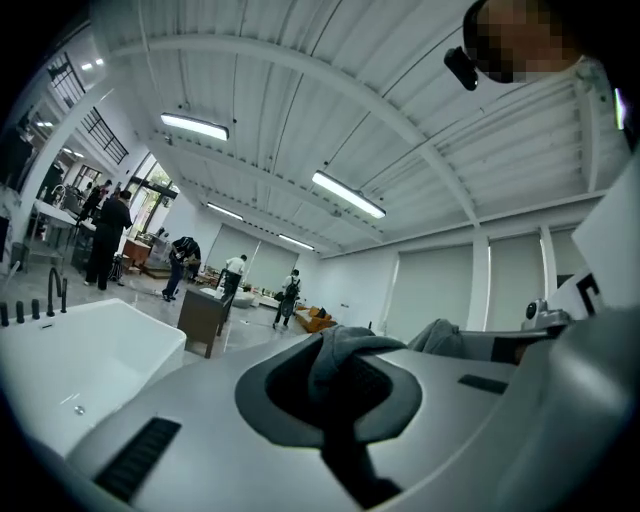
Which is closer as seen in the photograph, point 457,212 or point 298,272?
point 457,212

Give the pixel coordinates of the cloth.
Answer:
(344,350)

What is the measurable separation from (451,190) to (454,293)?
1.548m

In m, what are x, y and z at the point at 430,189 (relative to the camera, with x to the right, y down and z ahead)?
(1.459, -0.930, 1.706)

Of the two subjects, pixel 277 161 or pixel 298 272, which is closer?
pixel 277 161

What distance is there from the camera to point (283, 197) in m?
3.087

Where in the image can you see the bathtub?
(90, 350)

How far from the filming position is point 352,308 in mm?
3642

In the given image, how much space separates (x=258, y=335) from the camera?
2611mm

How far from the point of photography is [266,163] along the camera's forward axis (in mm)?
2212

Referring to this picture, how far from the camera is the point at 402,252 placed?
306.8 cm

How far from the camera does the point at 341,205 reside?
280.6cm

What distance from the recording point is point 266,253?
5.306 meters

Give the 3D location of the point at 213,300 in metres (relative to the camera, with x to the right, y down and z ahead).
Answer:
(-1.209, 0.473, 1.431)

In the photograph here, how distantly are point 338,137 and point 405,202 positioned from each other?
1.403m

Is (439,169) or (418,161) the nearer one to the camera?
(439,169)

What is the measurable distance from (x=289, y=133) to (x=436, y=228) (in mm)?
2645

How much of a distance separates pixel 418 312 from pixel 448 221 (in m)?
1.617

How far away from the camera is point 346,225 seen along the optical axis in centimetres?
345.6
